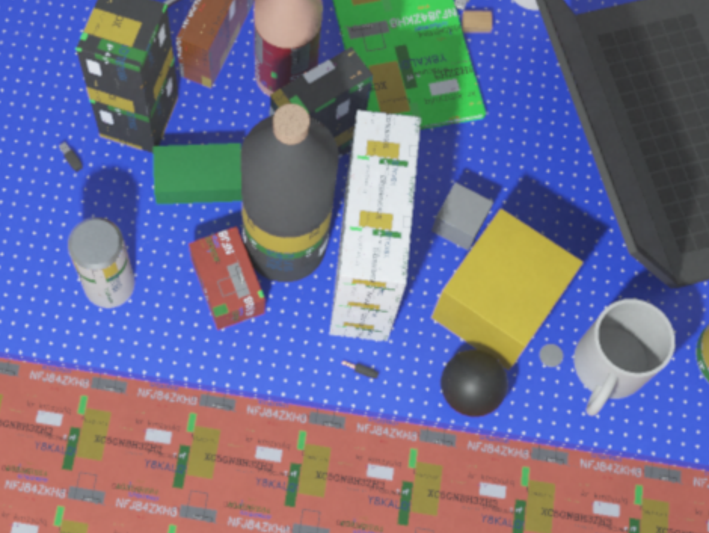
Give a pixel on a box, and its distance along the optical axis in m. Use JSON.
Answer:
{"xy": [376, 225], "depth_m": 1.234}

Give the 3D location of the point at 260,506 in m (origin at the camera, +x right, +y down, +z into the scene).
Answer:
(-0.141, 0.358, 2.044)

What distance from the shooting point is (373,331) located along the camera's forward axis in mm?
1376

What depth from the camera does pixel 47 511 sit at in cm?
202.0

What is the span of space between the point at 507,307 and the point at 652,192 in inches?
9.76

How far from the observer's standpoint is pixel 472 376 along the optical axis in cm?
133.1

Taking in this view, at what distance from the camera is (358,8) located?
151.3 centimetres

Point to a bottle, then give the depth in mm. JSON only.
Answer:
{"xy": [285, 29], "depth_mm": 1339}

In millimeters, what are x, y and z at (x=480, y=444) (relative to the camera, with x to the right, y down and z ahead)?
(190, 269, 2096)

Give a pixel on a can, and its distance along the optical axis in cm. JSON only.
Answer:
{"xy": [101, 261], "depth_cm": 127.2}

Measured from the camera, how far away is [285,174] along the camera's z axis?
3.856 ft

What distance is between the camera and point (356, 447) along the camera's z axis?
2081 millimetres

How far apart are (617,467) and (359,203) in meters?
1.009

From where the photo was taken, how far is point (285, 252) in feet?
4.353

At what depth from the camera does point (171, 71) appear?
1.396m

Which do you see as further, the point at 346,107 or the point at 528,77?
the point at 528,77

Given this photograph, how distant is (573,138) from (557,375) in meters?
0.265

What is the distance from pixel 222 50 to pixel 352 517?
0.856m
